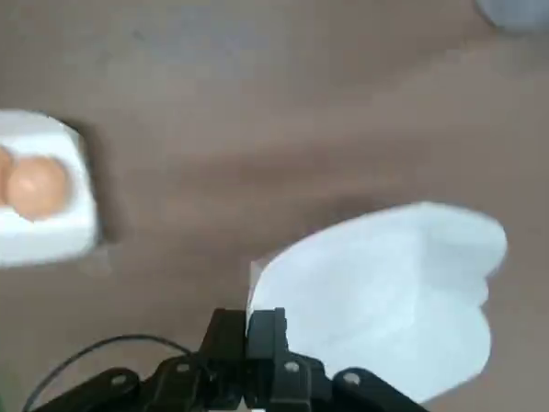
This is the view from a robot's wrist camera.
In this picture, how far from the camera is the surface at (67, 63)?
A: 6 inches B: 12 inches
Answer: B
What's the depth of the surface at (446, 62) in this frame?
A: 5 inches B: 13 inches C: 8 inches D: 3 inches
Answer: B
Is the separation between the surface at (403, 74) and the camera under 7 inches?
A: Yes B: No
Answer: B
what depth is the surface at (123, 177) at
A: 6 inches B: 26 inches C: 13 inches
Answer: C
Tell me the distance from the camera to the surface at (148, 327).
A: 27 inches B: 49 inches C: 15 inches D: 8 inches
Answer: C
